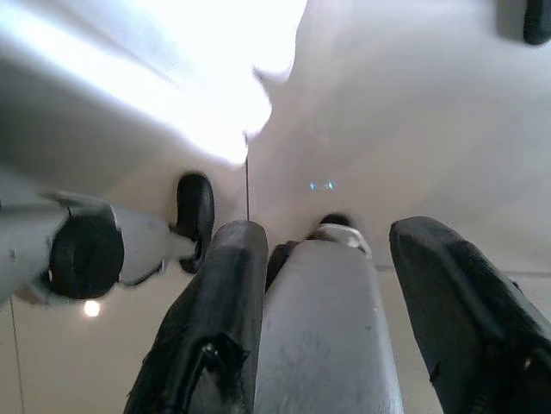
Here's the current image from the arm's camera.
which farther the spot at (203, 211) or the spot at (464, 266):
the spot at (203, 211)
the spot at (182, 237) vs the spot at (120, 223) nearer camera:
the spot at (120, 223)
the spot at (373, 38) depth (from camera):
52.9cm
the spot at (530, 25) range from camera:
47.6cm
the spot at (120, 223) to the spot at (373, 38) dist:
44.7cm
